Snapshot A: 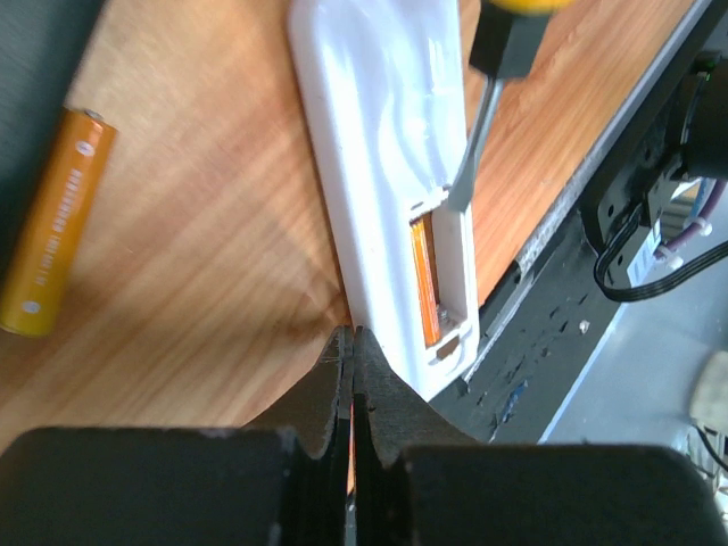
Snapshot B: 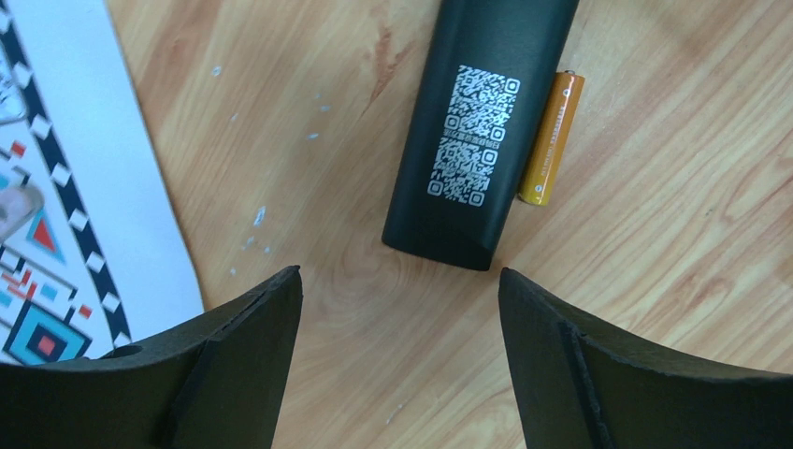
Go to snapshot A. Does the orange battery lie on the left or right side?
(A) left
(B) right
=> A
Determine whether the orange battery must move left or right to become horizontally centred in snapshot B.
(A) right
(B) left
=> B
